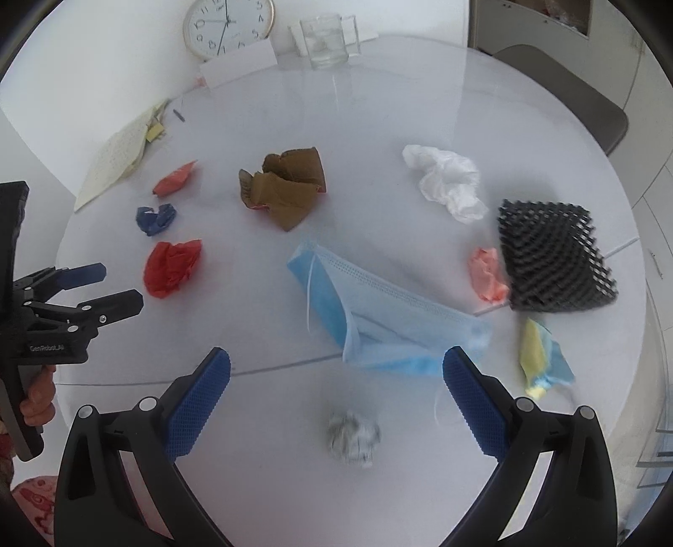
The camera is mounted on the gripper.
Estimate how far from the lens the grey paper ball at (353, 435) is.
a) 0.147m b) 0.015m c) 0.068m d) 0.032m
a
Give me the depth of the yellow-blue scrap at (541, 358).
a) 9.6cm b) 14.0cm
b
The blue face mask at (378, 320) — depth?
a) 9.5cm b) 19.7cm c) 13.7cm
b
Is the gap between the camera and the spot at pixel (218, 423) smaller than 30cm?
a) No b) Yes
b
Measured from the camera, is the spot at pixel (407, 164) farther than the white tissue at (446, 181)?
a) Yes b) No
a
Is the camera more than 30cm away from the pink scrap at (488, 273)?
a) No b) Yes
a
